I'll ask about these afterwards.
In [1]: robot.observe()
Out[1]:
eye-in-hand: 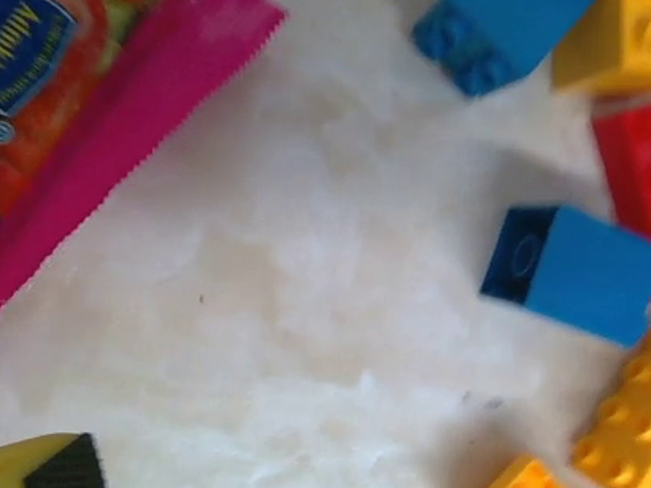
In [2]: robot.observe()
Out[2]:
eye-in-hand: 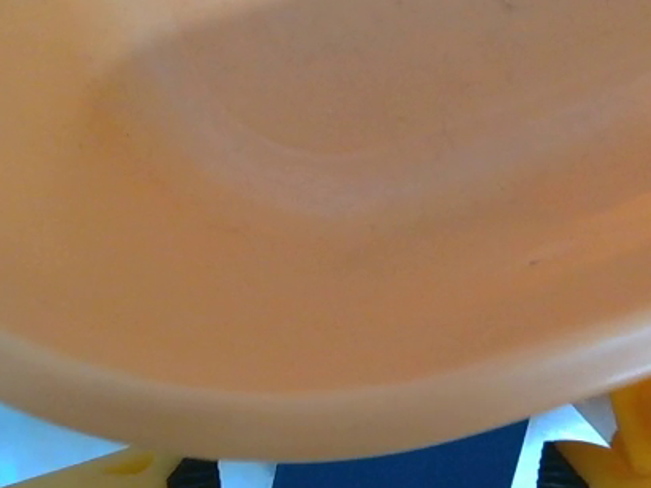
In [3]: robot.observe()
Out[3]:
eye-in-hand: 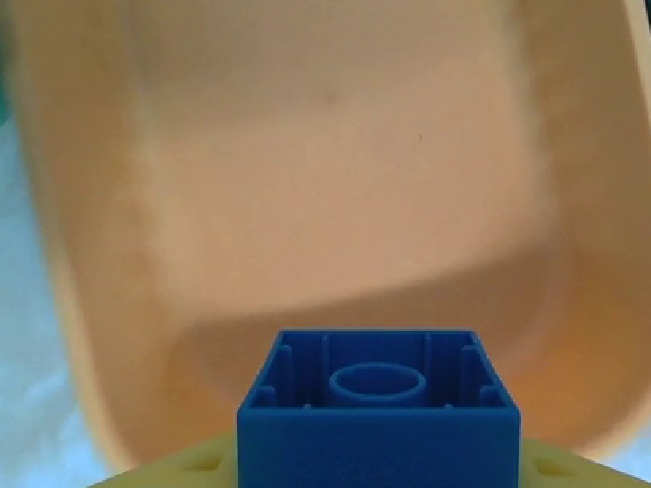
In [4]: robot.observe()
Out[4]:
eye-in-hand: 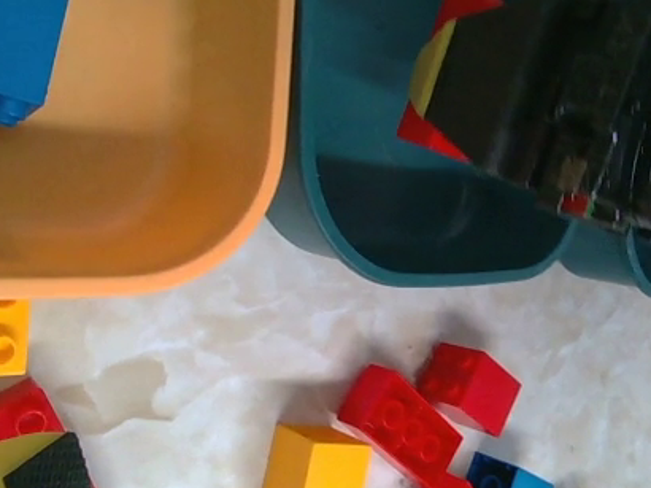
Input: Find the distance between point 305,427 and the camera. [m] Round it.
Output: 0.29
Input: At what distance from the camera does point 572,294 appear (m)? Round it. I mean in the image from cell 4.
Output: 0.41
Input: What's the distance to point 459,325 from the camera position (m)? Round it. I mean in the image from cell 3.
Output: 0.22
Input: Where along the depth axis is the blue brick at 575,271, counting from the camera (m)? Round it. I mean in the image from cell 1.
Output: 0.17
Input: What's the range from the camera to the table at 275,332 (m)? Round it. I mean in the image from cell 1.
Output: 0.19
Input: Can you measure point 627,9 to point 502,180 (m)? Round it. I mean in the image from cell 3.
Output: 0.07
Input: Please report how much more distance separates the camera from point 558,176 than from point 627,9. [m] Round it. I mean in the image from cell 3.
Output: 0.05
